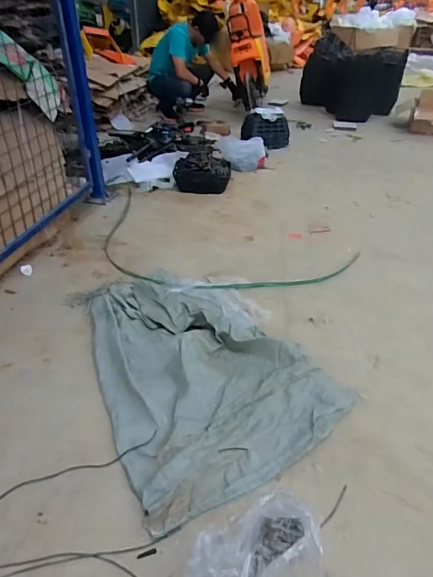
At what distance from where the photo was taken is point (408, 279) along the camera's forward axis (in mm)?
1636

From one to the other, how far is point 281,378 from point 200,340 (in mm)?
262

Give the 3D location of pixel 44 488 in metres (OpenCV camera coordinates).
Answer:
(-0.377, 0.439, 0.933)

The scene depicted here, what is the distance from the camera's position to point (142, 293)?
4.935 ft

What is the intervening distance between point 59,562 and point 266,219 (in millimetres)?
1604

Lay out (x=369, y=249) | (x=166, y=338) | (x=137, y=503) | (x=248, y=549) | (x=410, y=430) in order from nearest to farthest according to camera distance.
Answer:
(x=248, y=549) → (x=137, y=503) → (x=410, y=430) → (x=166, y=338) → (x=369, y=249)

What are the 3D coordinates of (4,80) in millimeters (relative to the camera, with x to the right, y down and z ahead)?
(-748, -737, 1501)

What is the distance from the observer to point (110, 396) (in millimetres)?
1153

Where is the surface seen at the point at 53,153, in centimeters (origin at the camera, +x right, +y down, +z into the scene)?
(-70.4, -58.0, 182.8)

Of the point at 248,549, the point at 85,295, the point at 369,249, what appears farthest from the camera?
the point at 369,249

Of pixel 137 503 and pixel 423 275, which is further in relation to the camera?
pixel 423 275

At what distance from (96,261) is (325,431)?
1.08 meters

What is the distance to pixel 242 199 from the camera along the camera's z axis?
226.9 cm

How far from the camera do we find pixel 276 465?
100.9 centimetres

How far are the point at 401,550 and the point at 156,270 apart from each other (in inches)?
47.20

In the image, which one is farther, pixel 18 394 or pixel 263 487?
pixel 18 394

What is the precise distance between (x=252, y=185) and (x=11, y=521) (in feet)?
6.55

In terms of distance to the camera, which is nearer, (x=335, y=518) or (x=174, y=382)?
(x=335, y=518)

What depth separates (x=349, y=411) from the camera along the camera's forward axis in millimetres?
1146

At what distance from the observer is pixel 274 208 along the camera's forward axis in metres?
2.18

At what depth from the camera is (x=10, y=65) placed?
1.52 metres

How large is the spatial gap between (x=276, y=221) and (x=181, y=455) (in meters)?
1.33

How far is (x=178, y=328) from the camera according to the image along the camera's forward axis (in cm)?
137.7
